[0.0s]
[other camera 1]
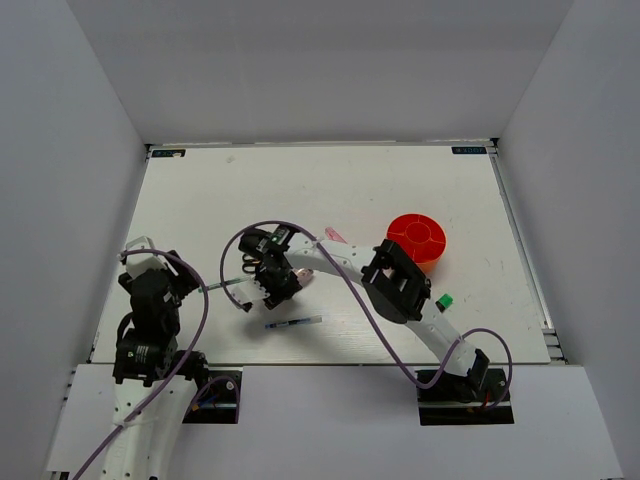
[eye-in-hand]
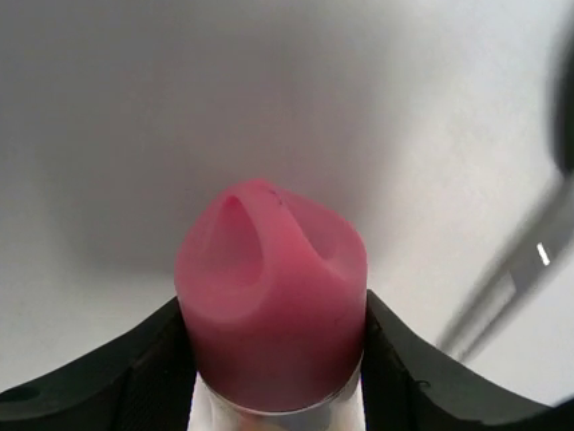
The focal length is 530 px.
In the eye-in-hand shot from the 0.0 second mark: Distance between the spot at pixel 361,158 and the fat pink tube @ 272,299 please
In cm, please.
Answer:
5.5
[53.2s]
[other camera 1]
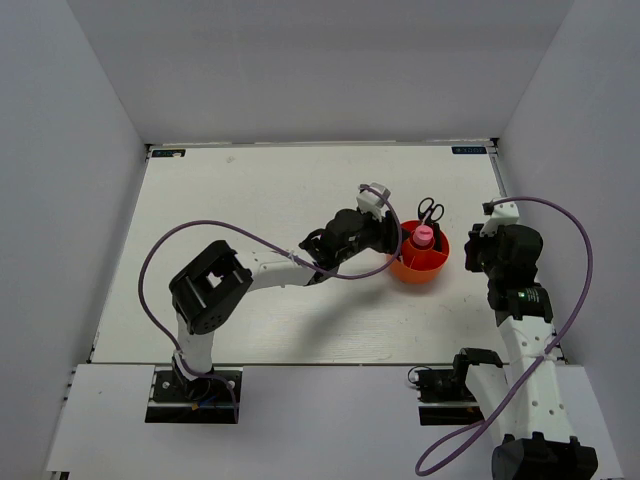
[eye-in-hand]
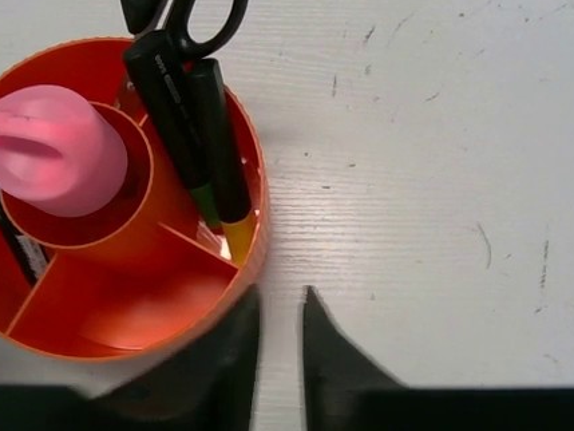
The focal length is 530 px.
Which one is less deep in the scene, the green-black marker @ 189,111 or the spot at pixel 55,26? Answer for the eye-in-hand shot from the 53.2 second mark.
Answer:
green-black marker @ 189,111
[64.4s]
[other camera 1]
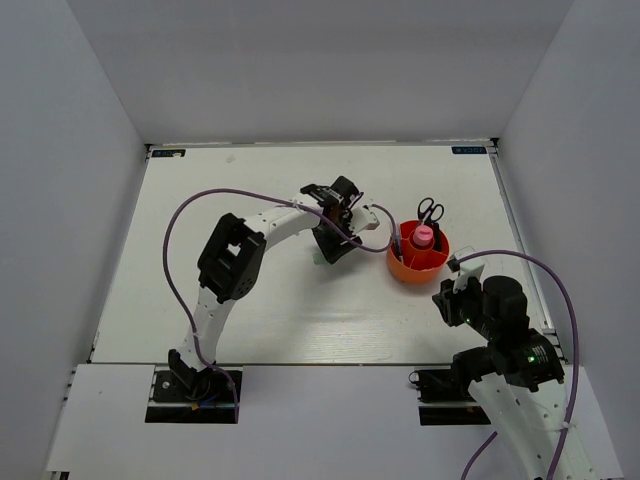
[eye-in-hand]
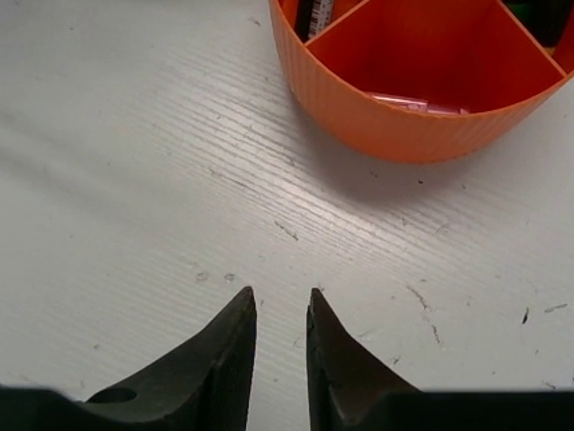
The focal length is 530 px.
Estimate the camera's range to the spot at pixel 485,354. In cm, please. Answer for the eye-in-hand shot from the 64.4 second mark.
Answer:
27.5
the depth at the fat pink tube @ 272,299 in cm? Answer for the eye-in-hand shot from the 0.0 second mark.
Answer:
10.1
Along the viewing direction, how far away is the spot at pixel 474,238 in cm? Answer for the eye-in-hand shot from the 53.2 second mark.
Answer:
32.2
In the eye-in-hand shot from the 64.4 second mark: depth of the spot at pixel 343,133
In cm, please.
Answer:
25.4
